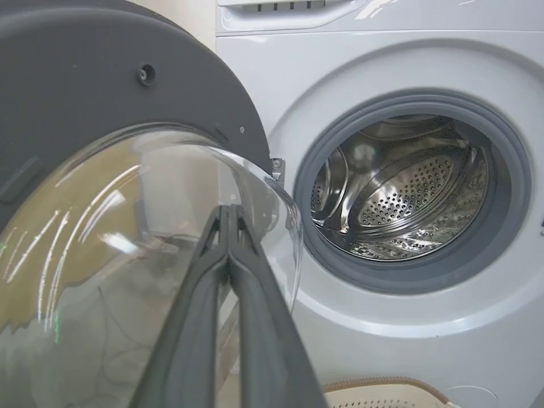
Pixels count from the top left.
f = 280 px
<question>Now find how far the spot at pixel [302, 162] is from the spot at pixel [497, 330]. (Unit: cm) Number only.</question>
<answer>43.2</answer>
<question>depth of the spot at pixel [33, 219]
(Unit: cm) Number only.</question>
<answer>14.5</answer>
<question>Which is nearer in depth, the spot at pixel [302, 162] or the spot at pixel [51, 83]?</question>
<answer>spot at pixel [51, 83]</answer>
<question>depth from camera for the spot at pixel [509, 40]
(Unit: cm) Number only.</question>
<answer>34.9</answer>
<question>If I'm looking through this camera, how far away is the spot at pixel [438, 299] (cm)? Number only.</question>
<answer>51.5</answer>
